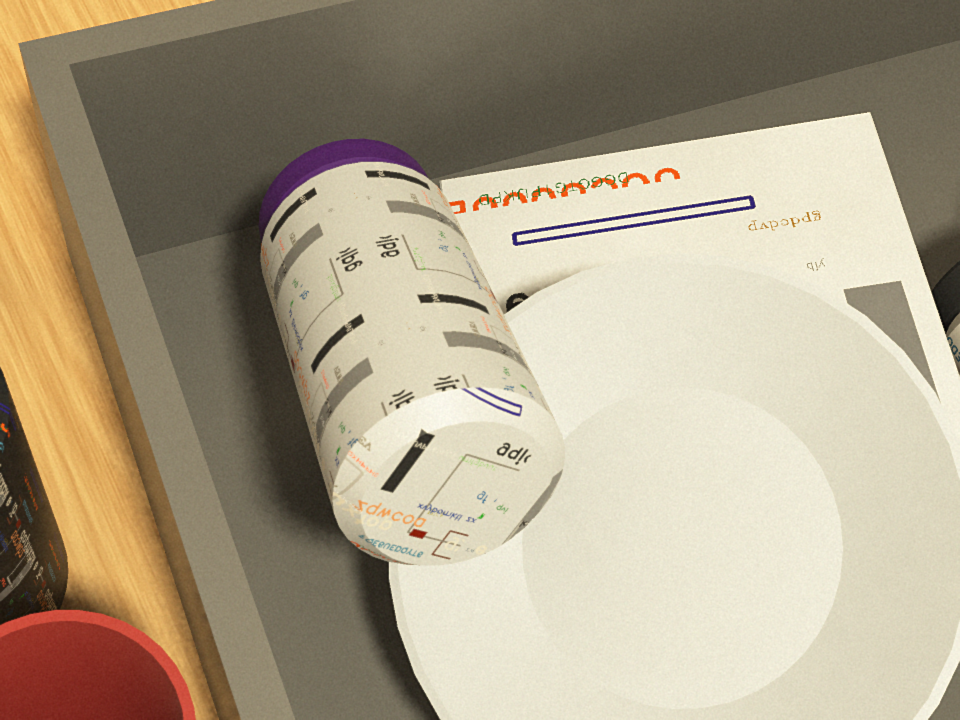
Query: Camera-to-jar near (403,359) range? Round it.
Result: 37 cm
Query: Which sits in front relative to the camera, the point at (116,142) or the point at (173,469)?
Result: the point at (173,469)
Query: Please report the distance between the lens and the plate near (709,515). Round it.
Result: 45 cm
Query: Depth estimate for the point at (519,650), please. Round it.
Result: 45 cm
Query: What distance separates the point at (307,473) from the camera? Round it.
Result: 53 cm
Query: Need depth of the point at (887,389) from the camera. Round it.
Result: 42 cm
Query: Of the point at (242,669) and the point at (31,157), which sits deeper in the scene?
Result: the point at (31,157)
